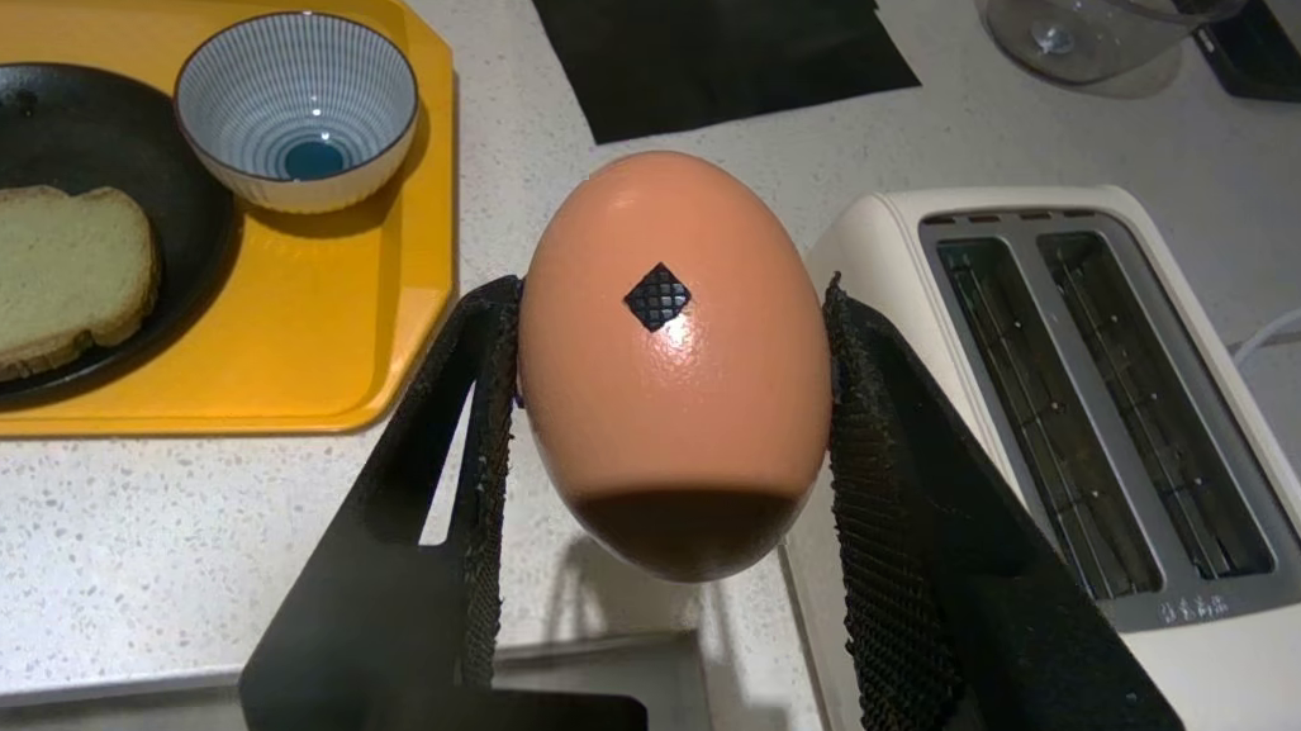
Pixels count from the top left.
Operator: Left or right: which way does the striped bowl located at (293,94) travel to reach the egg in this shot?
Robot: Right.
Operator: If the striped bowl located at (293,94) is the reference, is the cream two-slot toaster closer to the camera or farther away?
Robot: Closer.
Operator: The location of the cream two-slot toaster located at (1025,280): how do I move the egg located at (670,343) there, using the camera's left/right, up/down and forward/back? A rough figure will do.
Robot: Right: 147 millimeters, up: 27 millimeters, forward: 190 millimeters.
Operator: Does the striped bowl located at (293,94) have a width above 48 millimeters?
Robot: Yep.
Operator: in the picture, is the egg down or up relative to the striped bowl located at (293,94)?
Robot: Down.
